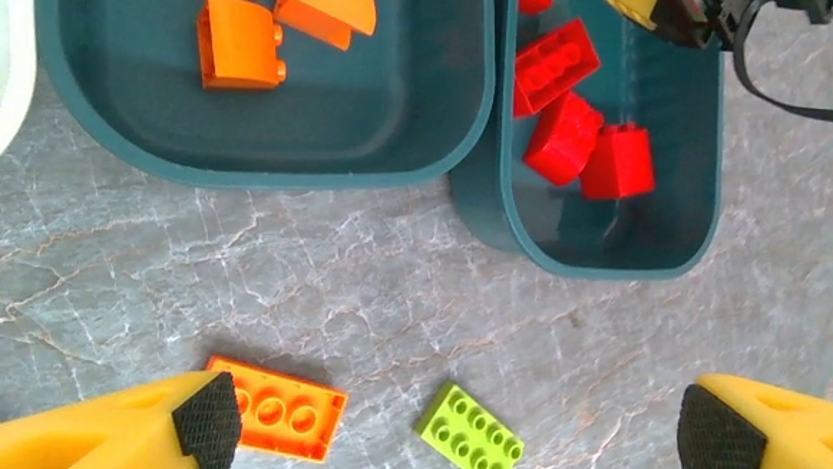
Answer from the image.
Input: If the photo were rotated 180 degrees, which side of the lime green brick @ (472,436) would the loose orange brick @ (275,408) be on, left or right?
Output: right
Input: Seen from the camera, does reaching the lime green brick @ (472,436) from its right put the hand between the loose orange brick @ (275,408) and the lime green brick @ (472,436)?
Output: no
